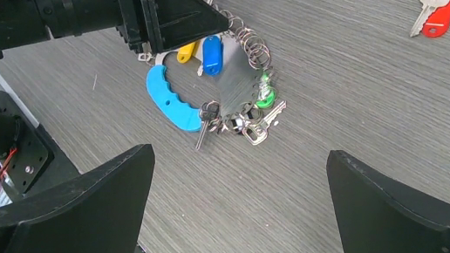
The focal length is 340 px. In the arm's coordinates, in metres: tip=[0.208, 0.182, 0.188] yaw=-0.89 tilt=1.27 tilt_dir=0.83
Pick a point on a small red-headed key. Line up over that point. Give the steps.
Small red-headed key: pixel (438, 23)
Spot straight below the gripper: (326, 200)
Gap right in the image ~ 0.111 m
Gap up in the image ~ 0.143 m
Image right, in the arm's axes = (cos(yaw), sin(yaw)) = (cos(-0.89), sin(-0.89)) = (0.629, -0.777)
Image up, in the arm's axes = (-sin(yaw), cos(yaw)) = (0.777, 0.629)
Move = gap right * image right + gap up * image up = 0.111 * (0.629, -0.777) + 0.143 * (0.777, 0.629) = (0.181, 0.004) m
New position = tip + move = (0.208, 0.182) + (0.181, 0.004) = (0.389, 0.186) m
Length of the move = sqrt(0.181**2 + 0.004**2) = 0.181 m
Lined up already (within 0.02 m)? 0.181 >= 0.02, so no
